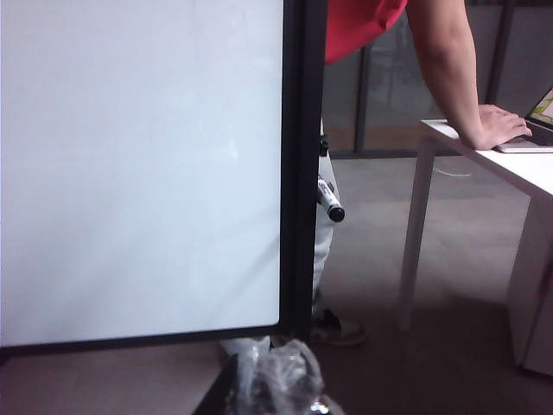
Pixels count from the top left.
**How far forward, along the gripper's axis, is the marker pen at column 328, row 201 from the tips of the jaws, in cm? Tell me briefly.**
Still 26.6 centimeters.

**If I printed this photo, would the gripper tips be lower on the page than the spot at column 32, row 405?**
No.

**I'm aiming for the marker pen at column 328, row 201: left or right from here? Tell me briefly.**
Right, that's it.

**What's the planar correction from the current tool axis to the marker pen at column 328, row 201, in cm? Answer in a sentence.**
You'd move 4.9 centimeters right and 11.4 centimeters down.

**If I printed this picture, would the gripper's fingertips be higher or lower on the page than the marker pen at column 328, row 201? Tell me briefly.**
The gripper's fingertips are lower in the picture.

